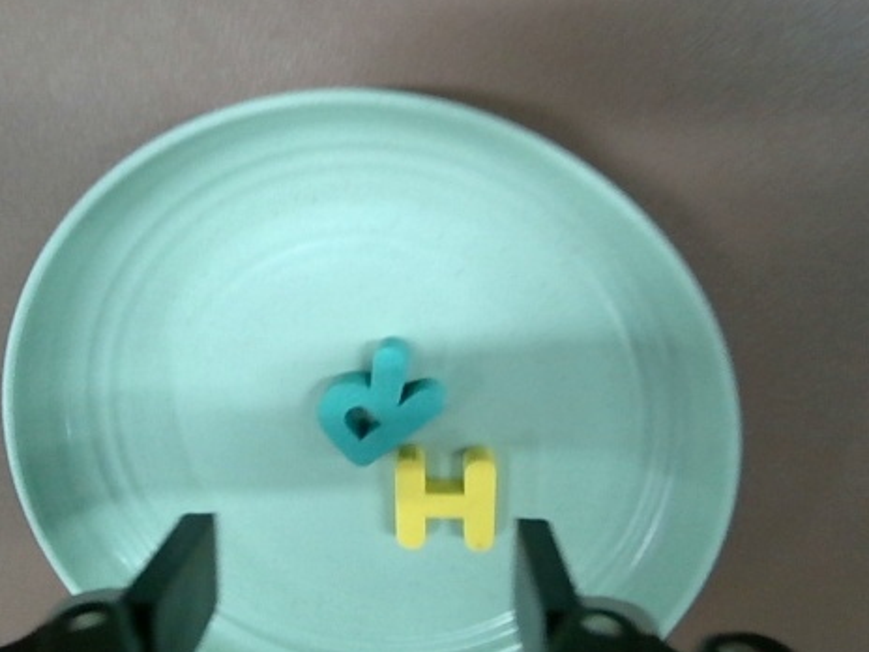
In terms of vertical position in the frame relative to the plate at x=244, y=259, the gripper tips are further down.
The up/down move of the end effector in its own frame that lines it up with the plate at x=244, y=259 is 6.9 cm up.
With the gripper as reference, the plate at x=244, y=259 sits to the left.
